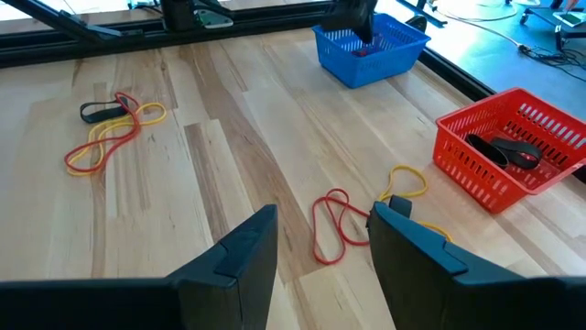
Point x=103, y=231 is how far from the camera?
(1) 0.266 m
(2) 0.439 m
1
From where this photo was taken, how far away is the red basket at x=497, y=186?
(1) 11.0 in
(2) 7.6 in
1
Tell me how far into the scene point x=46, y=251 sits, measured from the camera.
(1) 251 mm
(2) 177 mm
1
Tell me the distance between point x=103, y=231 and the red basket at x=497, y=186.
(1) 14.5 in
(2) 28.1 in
1
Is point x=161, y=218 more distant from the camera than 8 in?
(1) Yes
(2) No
1
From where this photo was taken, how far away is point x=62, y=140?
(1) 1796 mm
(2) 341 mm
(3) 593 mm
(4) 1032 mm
2
